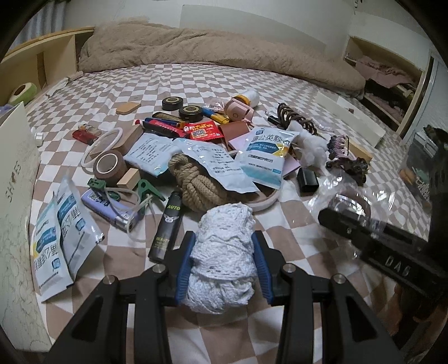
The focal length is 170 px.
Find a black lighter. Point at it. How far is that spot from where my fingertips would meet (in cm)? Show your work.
Where the fingertips would meet: at (222, 237), depth ≈ 13.1 cm
Black lighter: at (168, 226), depth ≈ 15.2 cm
Forward = object depth - fingertip depth = 15.2 - 13.1 = 2.1 cm
Right of the fingertips ≈ -5.0 cm
Down from the fingertips ≈ -0.3 cm
Straight-line distance = sqrt(forward^2 + right^2 + down^2) = sqrt(2.1^2 + (-5.0)^2 + (-0.3)^2) = 5.4 cm
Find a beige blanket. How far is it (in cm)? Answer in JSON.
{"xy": [196, 47], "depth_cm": 64.0}
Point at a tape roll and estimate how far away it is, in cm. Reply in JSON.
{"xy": [107, 165], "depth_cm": 16.9}
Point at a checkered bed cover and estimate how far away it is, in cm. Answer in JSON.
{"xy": [294, 238], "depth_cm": 17.0}
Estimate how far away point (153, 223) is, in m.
0.160
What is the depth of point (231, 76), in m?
0.564
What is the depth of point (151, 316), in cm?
4.7
